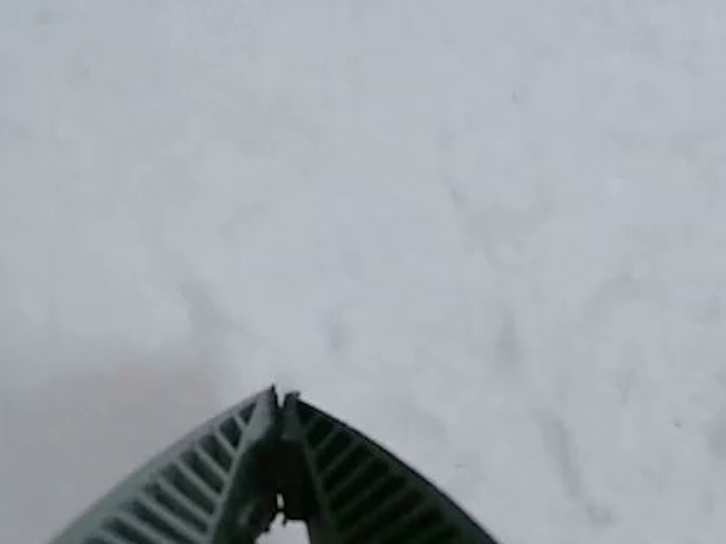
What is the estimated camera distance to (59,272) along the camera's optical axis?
133 millimetres

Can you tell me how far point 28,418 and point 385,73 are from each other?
0.085 metres

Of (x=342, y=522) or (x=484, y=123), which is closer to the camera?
(x=342, y=522)

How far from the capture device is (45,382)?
132mm

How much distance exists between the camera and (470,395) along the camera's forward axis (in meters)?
0.136

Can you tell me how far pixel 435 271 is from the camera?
135 millimetres

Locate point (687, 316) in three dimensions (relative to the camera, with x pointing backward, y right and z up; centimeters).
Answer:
(-13.7, 5.5, -0.8)

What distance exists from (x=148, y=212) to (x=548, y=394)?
7.6 centimetres

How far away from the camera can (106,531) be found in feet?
0.296

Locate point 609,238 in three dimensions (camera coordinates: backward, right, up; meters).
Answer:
(-0.137, 0.042, 0.006)

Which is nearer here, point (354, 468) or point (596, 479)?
point (354, 468)

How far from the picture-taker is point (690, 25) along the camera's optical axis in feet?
0.450

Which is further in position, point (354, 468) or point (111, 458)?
point (111, 458)

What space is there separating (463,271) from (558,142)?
0.027 m

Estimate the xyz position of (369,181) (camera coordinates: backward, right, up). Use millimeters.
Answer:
(-135, 1, 16)

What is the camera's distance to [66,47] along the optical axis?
0.133m

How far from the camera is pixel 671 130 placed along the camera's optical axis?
0.137 m

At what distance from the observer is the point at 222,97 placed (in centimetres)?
13.4

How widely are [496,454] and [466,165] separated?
0.050 m
